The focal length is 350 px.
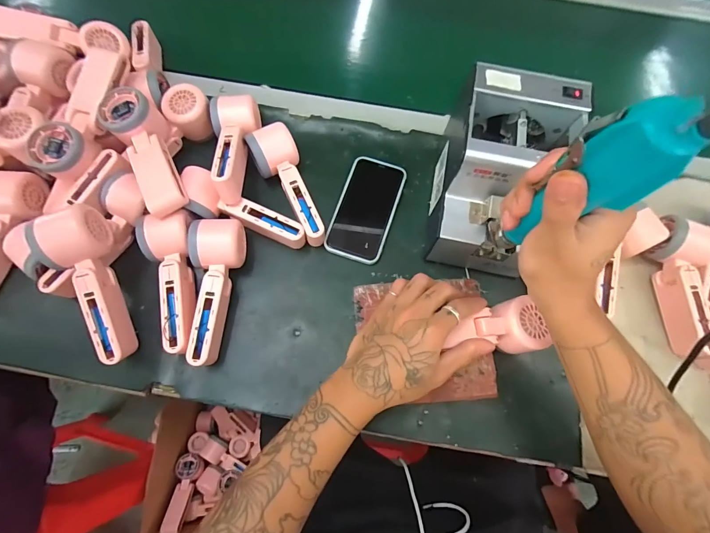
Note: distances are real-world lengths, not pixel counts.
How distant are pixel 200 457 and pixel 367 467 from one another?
55.2 centimetres

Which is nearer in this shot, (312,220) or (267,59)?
(312,220)

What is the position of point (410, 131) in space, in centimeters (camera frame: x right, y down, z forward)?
(8.0, -19.2, 50.0)

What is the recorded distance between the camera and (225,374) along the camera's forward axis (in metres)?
0.401

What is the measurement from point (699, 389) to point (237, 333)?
21.67 inches

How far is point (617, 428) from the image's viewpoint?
0.289 metres

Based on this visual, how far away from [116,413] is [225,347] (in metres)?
0.908

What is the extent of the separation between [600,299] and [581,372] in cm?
14.9

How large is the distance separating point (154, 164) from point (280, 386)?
29.1 cm

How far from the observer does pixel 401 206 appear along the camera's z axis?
1.543 ft

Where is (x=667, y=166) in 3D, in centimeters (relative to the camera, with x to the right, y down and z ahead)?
(16.0, -5.1, 17.9)

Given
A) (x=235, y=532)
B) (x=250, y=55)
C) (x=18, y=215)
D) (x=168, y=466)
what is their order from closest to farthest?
(x=235, y=532)
(x=18, y=215)
(x=168, y=466)
(x=250, y=55)

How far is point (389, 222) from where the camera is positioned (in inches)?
18.20

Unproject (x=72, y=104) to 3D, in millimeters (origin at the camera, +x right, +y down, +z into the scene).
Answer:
(-336, -193, 417)

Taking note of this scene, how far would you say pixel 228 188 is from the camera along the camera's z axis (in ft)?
1.327

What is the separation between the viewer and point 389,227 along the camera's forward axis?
46.0 cm

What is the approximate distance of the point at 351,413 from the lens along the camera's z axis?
0.320 m

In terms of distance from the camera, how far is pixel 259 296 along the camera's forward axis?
0.430 m

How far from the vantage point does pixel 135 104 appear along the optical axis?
16.22 inches

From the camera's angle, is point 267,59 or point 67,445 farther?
point 267,59

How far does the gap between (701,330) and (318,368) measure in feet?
1.442

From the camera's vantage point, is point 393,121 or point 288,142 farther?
point 393,121

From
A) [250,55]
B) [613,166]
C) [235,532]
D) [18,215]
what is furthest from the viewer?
[250,55]
